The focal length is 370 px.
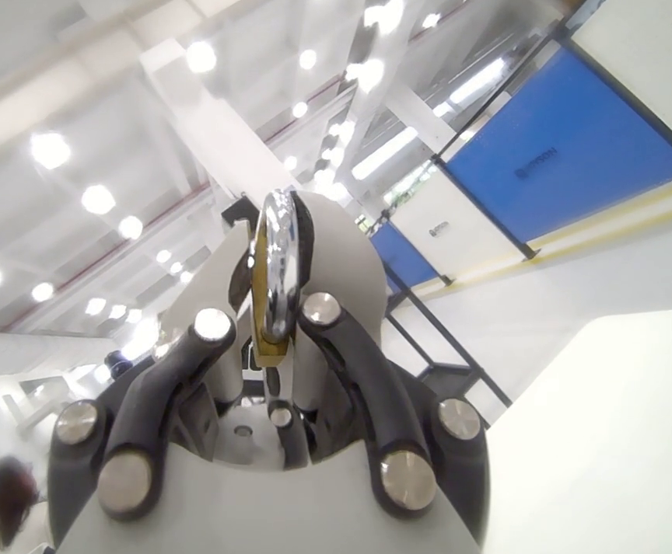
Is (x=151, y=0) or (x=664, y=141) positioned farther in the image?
(x=151, y=0)

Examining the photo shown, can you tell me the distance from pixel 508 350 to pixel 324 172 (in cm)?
471.9

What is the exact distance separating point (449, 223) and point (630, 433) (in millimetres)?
3297

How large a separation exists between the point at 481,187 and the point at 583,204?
0.712 meters

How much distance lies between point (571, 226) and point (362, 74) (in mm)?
3667

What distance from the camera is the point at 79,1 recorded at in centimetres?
234.6

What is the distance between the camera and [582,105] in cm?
213.4

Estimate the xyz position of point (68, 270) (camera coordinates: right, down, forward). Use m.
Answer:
(-3.678, -0.061, 4.658)

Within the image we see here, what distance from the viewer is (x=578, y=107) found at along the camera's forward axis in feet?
7.090

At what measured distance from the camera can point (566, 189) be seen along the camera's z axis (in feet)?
8.630

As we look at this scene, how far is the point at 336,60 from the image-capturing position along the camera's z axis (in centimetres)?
480.9

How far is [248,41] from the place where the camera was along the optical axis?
359.1cm

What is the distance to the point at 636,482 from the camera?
0.378 metres

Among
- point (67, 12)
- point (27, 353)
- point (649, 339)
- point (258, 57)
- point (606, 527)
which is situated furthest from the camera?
point (27, 353)

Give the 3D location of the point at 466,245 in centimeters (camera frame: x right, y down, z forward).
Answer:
(118.9, -30.6, 361.5)

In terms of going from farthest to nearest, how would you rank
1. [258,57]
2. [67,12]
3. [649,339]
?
[258,57] → [67,12] → [649,339]

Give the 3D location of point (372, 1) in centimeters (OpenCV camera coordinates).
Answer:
(49.9, -351.9, 440.6)

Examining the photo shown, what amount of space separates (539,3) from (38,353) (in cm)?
921.7

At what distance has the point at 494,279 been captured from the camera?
11.335 ft

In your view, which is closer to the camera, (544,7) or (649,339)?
(649,339)

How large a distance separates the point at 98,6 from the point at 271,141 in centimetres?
297.8

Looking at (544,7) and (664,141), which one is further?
(544,7)

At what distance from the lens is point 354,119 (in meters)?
5.699
